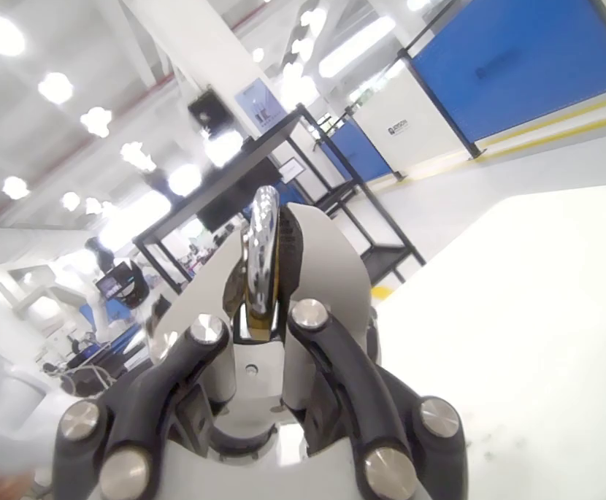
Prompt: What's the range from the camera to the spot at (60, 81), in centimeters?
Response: Close to 310.1 centimeters.

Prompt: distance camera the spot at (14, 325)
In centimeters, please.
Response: That's 441.3 centimeters.

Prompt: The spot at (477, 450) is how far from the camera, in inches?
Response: The spot at (477, 450) sits about 12.0 inches away.

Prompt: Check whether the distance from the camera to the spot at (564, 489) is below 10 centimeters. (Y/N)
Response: N

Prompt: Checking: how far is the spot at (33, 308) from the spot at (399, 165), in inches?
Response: roughly 208.4 inches

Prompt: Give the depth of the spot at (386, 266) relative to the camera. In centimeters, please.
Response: The depth is 132.7 centimeters.

